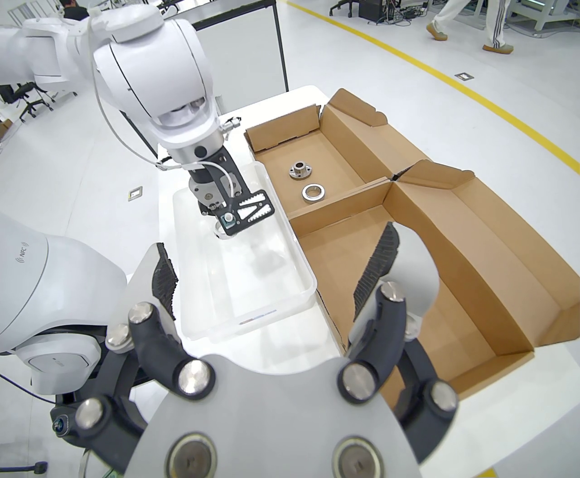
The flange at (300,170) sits 20.7 in from the camera.
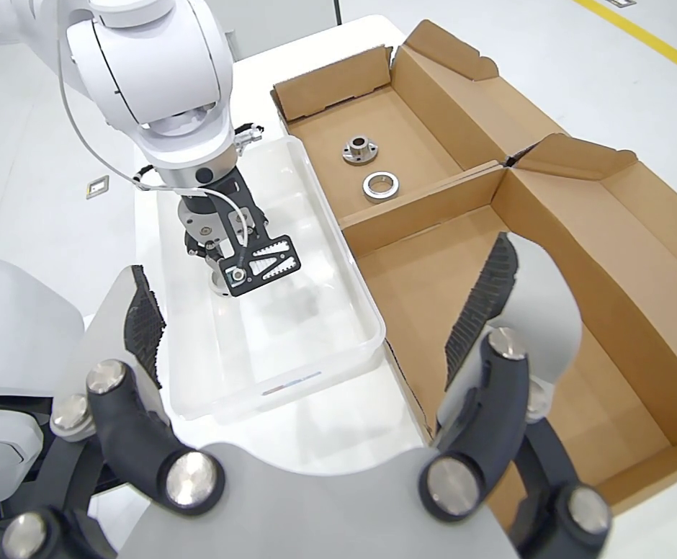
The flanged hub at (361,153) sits 20.2 in from the camera.
